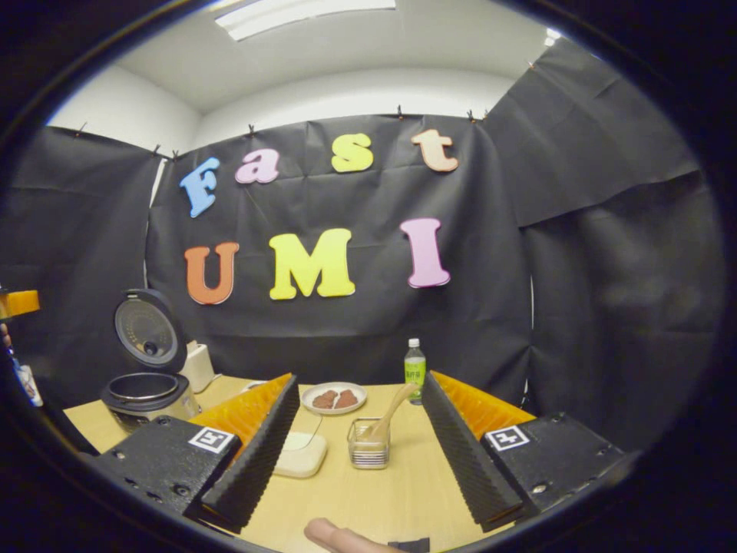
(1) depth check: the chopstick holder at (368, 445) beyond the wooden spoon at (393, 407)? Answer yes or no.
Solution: No
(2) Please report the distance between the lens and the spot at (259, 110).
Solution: Approximately 126.3 centimeters
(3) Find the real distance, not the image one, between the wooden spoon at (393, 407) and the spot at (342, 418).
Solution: Approximately 23.7 centimeters
